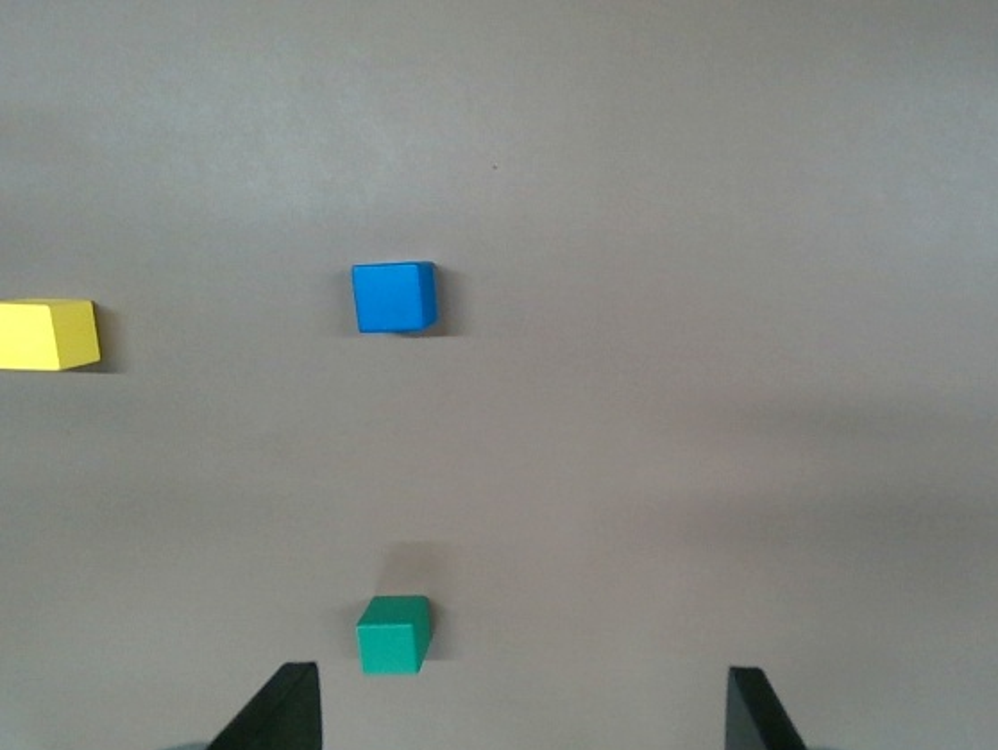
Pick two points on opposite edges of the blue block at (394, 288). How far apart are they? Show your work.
Real span ≈ 4.9 cm
Edges: (393, 264), (396, 332)
Span in the image = √((396 − 393)² + (332 − 264)²) = 68 px
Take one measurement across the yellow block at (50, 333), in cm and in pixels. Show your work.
Real span ≈ 5.3 cm
Edges: (50, 299), (50, 369)
Span in the image = 369 − 299 = 70 px
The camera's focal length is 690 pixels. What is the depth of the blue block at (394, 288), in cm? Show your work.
Distance = focal length × real span ÷ span in the image = 690 × 4.9 ÷ 68 = 49.7 cm
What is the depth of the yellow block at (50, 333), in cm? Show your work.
Distance = focal length × real span ÷ span in the image = 690 × 5.3 ÷ 70 = 52.2 cm
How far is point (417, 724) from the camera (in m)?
0.66
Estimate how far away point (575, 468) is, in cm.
59.1
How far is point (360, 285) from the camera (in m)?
0.51
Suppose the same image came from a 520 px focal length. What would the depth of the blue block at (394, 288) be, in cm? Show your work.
Distance = focal length × real span ÷ span in the image = 520 × 4.9 ÷ 68 = 37.5 cm
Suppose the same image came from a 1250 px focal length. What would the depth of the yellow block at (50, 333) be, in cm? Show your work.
Distance = focal length × real span ÷ span in the image = 1250 × 5.3 ÷ 70 = 94.6 cm
